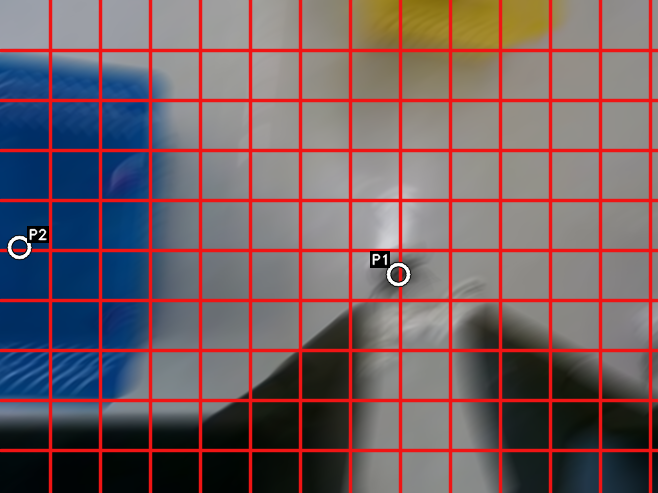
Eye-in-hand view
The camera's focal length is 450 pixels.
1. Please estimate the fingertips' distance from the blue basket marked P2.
25.1 cm
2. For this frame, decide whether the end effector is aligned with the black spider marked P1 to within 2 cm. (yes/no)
no
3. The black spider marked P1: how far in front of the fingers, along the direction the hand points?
16.3 cm
